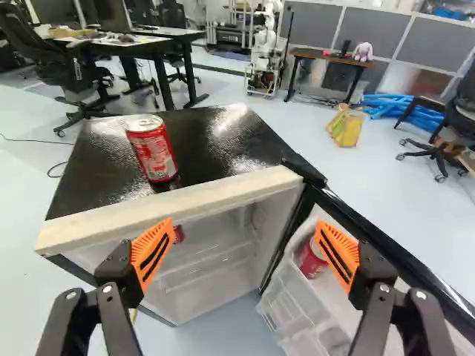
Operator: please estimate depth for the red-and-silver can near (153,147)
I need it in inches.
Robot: Depth: 10.8 in.
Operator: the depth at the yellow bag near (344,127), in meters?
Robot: About 1.895 m from the camera.
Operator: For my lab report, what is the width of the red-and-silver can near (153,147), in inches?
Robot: That'd be about 2.1 in.
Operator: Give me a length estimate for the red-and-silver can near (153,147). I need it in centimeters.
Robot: Roughly 11.4 cm.
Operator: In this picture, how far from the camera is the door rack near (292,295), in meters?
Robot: Roughly 0.454 m from the viewpoint.
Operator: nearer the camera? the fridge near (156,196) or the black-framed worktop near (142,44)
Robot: the fridge
